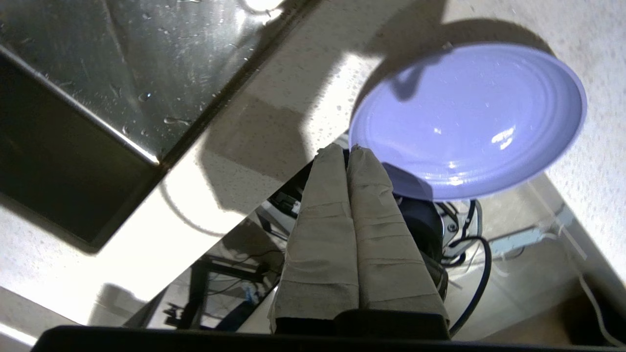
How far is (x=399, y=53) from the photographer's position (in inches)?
10.71

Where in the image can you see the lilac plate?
(469, 118)

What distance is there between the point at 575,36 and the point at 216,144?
332mm

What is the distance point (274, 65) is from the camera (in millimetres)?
284

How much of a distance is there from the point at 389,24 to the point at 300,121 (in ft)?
0.38

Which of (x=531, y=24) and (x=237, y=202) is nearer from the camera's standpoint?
(x=531, y=24)

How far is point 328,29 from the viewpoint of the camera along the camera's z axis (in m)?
0.27

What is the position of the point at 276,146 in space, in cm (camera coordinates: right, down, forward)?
(-3.9, -3.0, 32.4)

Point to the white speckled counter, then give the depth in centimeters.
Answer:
(274, 122), 31.1 centimeters

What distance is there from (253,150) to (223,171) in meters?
0.04

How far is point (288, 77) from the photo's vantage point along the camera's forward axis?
289 millimetres

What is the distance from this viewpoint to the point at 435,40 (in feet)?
0.87

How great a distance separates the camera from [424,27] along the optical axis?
26.1 cm

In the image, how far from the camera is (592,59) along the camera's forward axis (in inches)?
10.44

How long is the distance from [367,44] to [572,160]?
0.24 m

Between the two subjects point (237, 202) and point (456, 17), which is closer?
point (456, 17)

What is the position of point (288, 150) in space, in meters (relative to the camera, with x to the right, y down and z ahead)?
(-0.026, -0.026, 0.325)

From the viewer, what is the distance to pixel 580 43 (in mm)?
259
